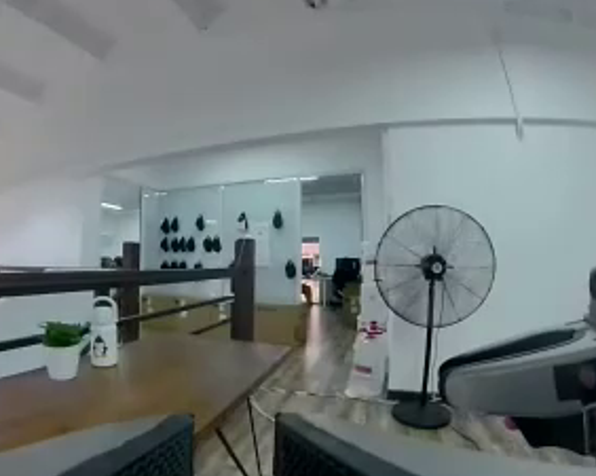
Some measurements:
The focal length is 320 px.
Q: How much more depth does the point at (354, 157) have than the table @ (119, 386)? (in meters)
A: 3.54 m.
Q: How far is the point at (134, 66) from where the picture was taken? (in meters)
A: 3.19 m.
Q: What is the depth value of the point at (66, 371)? (in meters)
A: 0.68 m.
Q: Relative to the camera, is the point at (258, 223) farther off than the point at (45, 398)? True or false?
A: True.
Q: depth of the point at (227, 464)
(in meters)
A: 1.45 m.
Q: From where this photo was taken, how far away is the point at (328, 216)? (in meters)
A: 5.24 m.
